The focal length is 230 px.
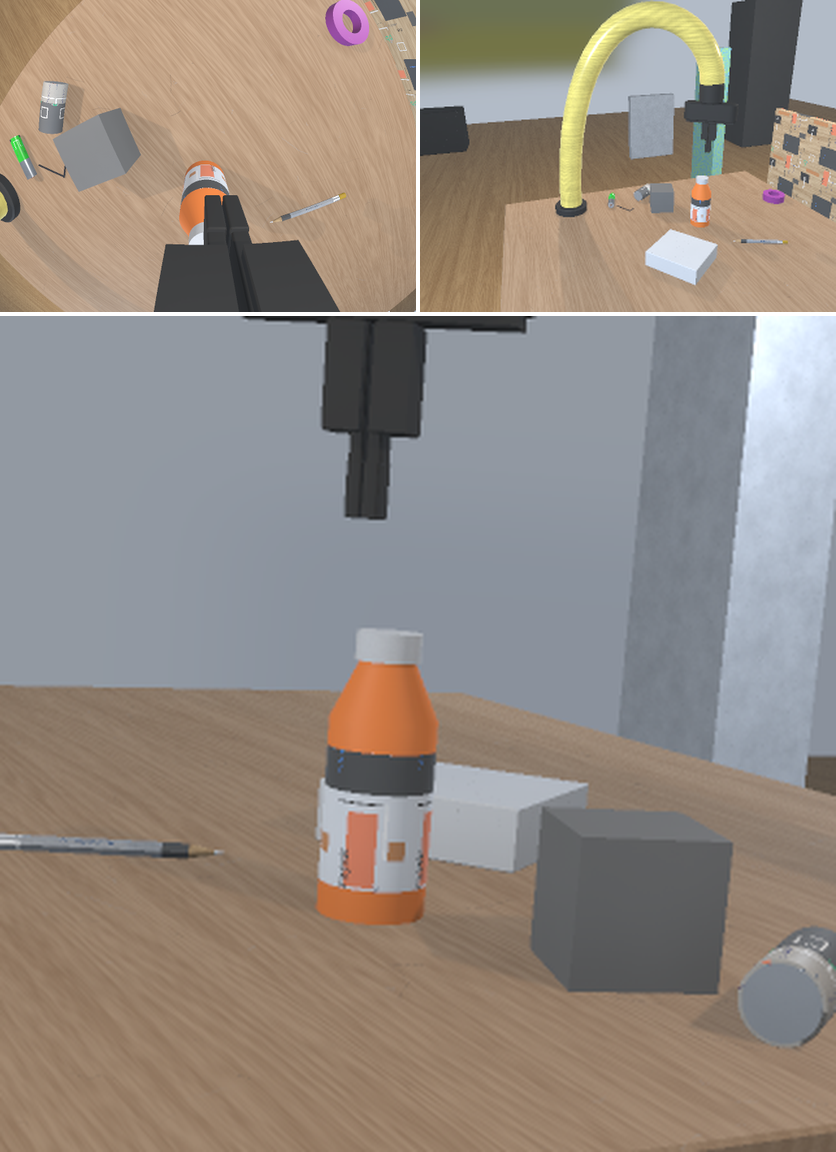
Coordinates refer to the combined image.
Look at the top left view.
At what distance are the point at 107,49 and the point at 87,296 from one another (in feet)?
1.484

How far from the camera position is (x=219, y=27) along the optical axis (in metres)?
0.227

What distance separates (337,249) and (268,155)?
235 millimetres

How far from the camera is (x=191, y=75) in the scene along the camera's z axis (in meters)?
0.243

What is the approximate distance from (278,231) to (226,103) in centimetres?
20.0

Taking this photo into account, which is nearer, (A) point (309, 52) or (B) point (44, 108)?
(B) point (44, 108)

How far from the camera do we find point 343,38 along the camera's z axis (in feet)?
0.704

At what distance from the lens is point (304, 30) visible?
22.9 cm

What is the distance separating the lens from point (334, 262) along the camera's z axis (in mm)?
345

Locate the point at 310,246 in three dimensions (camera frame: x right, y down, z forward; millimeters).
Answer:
(168, 149, 325)

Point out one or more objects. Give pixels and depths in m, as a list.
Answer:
- pencil (310, 208): 0.294 m
- block (97, 149): 0.200 m
- battery (52, 106): 0.215 m
- bottle (194, 192): 0.196 m
- hex key (54, 172): 0.268 m

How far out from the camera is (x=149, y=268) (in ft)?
1.067

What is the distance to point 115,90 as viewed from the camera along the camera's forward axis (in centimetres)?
24.3

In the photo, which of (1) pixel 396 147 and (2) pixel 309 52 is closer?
(2) pixel 309 52

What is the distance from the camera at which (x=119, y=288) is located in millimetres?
342

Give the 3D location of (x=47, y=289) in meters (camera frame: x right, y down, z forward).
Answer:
(-0.354, 0.300, 0.351)

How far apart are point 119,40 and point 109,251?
30.5 cm

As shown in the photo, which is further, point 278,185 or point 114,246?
point 114,246
